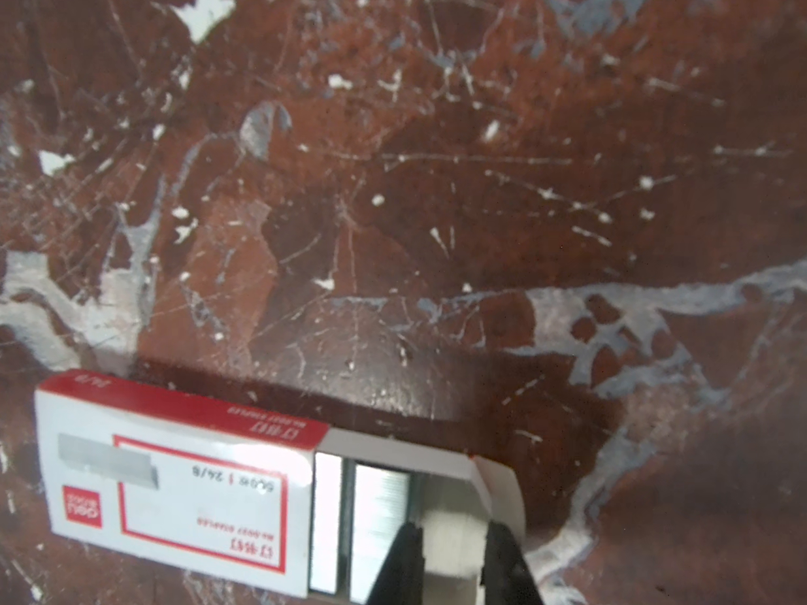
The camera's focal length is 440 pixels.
Relative to the staples at pixel (379, 507), the gripper is on the right.
camera-frame move from the staple box at pixel (176, 480) to the staples at pixel (379, 507): 48mm to the right, 3mm down and 5mm back
